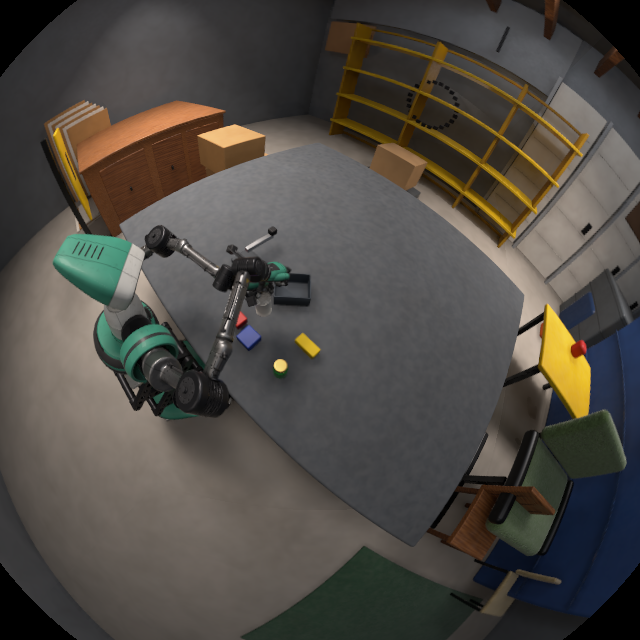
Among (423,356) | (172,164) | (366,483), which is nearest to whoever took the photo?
(366,483)

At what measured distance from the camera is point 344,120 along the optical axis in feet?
12.277

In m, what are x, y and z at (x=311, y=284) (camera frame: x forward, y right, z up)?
(1.212, -0.043, 0.179)

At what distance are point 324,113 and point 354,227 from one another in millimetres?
5389

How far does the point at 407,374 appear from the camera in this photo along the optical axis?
3.528 feet

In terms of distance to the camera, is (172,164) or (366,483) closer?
(366,483)

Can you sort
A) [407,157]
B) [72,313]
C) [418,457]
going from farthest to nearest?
[407,157]
[72,313]
[418,457]

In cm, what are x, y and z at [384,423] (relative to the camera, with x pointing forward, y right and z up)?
(95.1, 27.7, -44.5)

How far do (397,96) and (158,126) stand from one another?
4.332 metres

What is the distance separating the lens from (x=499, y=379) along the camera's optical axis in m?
1.156

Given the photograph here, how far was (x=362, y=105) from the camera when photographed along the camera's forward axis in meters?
3.767

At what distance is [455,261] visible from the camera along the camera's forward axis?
5.078ft

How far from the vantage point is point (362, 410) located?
3.163ft

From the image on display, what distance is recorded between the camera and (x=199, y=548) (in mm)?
991

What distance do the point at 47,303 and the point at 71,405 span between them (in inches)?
53.61

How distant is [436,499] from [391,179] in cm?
368.4

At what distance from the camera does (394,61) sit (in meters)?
2.575

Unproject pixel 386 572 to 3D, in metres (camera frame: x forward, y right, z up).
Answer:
(1.061, 0.504, -1.912)

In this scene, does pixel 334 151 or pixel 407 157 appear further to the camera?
pixel 407 157

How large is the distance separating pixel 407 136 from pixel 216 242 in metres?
4.095

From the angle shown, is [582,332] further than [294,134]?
No

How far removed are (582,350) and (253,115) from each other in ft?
21.740

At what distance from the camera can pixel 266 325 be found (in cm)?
106.7
